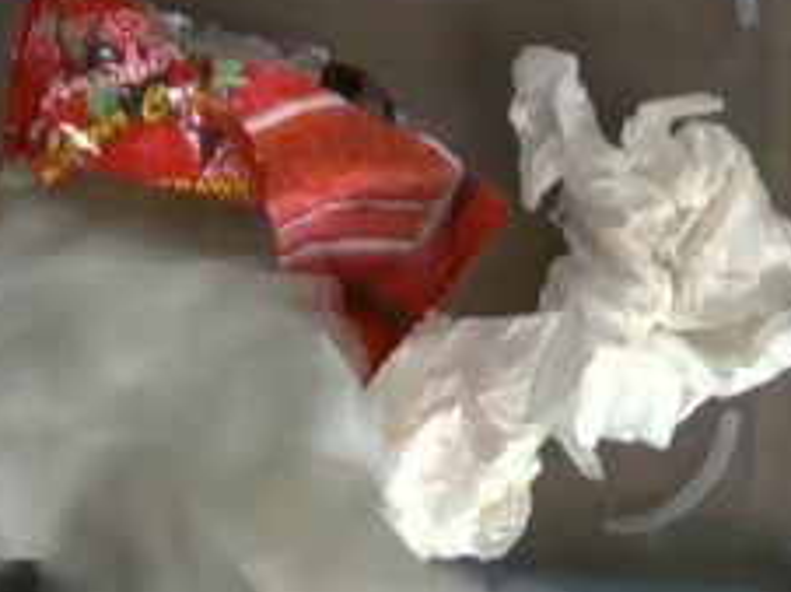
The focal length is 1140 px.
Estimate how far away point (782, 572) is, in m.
0.24
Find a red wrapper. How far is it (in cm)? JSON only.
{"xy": [155, 103], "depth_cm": 19.6}
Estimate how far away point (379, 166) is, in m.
0.20
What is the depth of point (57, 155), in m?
0.20
